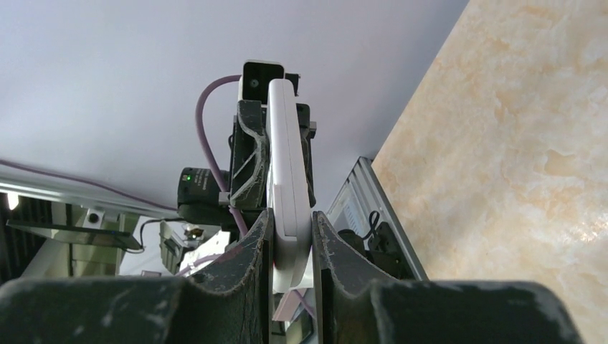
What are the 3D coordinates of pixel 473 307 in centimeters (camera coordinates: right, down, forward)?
(1.8, 1.4, 3.3)

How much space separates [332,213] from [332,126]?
0.259m

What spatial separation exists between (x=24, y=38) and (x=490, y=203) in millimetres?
789

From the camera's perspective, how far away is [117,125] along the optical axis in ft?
2.118

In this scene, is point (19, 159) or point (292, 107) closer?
point (292, 107)

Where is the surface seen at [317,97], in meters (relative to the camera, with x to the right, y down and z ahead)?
(0.028, -0.164, 0.665)

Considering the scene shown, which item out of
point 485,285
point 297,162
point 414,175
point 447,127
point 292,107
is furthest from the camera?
point 414,175

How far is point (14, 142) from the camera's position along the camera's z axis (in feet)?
2.114

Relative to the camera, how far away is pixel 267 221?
12.7 cm

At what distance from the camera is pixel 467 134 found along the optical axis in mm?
475

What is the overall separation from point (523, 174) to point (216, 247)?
415mm

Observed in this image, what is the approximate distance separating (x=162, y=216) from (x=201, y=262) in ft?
1.268

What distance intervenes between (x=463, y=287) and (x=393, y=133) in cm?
66.0

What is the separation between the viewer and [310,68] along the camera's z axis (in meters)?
0.624

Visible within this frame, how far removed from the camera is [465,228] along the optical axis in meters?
0.442

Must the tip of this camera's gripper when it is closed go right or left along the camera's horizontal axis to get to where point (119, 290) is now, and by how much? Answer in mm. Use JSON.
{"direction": "left", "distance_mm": 16}

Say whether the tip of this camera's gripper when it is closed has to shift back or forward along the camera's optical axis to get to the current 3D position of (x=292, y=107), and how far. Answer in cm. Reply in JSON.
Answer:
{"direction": "forward", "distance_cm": 4.3}

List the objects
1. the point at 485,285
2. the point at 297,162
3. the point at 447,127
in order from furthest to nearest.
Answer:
the point at 447,127
the point at 297,162
the point at 485,285

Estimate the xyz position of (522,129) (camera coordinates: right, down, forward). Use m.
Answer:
(0.279, -0.057, 0.393)

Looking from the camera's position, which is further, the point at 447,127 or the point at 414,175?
the point at 414,175

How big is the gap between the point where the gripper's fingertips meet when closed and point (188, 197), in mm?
209

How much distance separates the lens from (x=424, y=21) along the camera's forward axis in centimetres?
59.2

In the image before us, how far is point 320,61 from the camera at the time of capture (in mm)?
619

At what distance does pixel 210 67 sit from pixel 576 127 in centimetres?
56.7

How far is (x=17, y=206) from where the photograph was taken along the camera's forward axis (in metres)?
3.164

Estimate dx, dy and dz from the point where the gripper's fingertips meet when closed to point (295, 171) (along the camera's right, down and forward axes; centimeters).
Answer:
(0.0, -2.2, 0.4)

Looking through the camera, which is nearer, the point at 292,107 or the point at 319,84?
the point at 292,107
